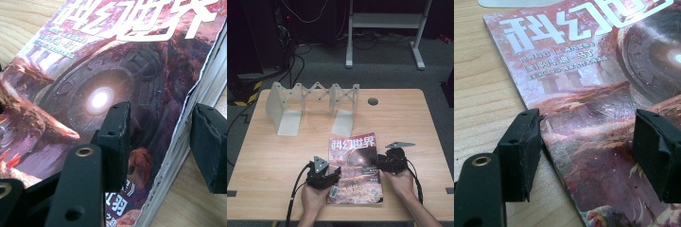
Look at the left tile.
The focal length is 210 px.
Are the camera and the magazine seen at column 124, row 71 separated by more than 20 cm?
Nope.
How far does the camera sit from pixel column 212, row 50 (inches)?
3.9 in from the camera.
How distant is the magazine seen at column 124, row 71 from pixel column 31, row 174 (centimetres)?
Around 8.6 cm.
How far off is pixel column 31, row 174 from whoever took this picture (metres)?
I'd say 0.137 m.
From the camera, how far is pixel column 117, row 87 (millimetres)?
122 mm from the camera.
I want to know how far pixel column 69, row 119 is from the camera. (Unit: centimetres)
About 14.5 cm from the camera.
